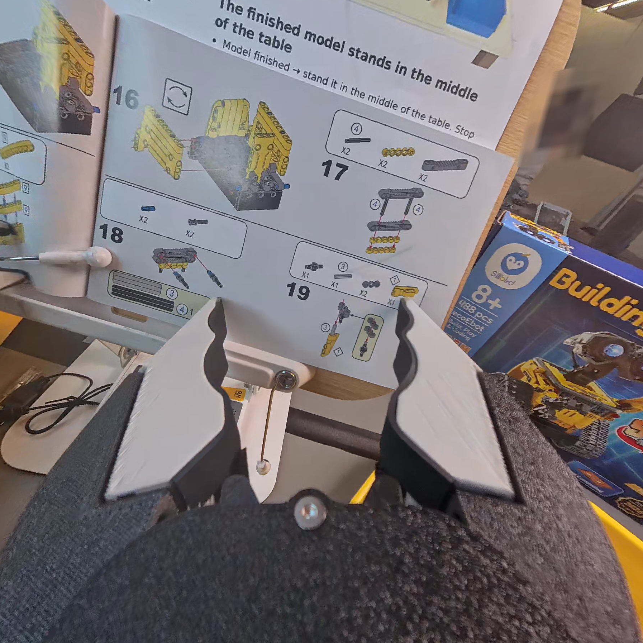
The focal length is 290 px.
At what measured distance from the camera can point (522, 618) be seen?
41 millimetres

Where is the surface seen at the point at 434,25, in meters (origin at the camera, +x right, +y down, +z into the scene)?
(0.047, -0.125, 0.125)

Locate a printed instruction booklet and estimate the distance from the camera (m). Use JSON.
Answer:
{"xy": [267, 204], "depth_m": 0.139}

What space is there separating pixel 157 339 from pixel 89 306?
4.1 centimetres

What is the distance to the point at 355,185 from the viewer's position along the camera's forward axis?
0.138 metres

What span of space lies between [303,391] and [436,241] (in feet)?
0.817

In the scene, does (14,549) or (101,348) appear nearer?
(14,549)

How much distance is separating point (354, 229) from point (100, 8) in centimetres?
13.5

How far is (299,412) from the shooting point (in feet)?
1.066

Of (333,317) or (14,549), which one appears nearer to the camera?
(14,549)

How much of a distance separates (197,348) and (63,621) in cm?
6.6

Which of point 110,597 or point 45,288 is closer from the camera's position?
point 110,597

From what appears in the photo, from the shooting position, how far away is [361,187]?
0.138 metres

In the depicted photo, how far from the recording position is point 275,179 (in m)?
0.137

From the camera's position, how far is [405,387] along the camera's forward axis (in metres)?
0.086

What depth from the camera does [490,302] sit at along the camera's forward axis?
31.9cm

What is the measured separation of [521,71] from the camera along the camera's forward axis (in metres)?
0.129

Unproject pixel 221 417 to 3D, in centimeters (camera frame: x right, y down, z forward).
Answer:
(-2.6, 2.4, 7.2)

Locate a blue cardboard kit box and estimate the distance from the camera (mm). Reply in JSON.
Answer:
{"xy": [565, 353], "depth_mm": 301}

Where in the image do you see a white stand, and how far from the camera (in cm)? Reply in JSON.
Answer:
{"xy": [263, 372], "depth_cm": 14.7}
